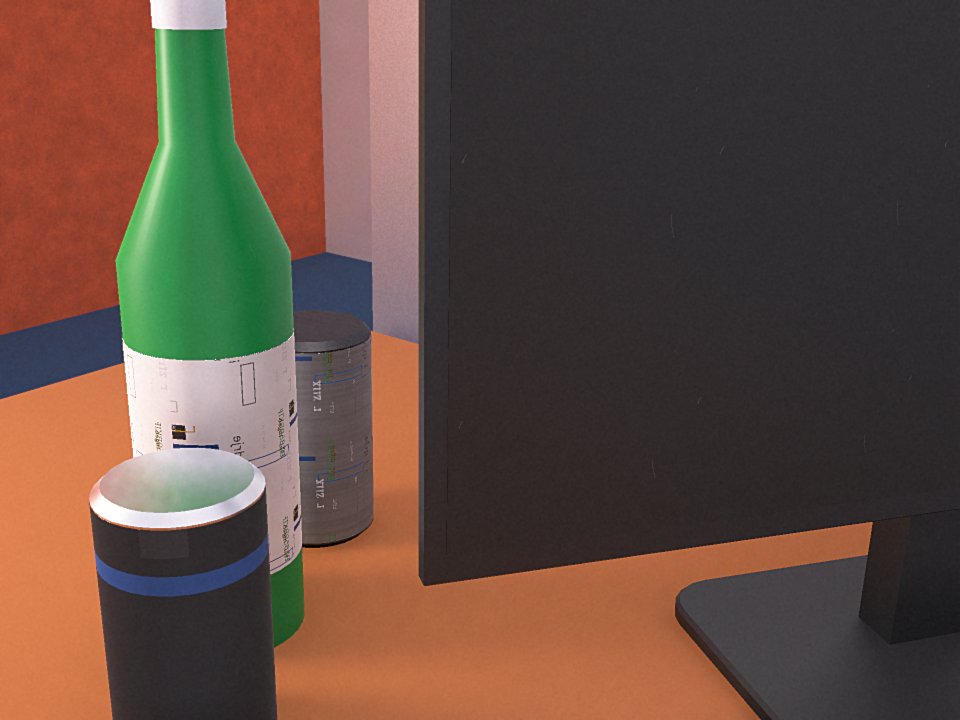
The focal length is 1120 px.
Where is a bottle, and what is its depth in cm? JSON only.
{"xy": [212, 293], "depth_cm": 46.9}
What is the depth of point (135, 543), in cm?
40.7
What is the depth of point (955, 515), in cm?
51.9
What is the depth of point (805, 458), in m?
0.469
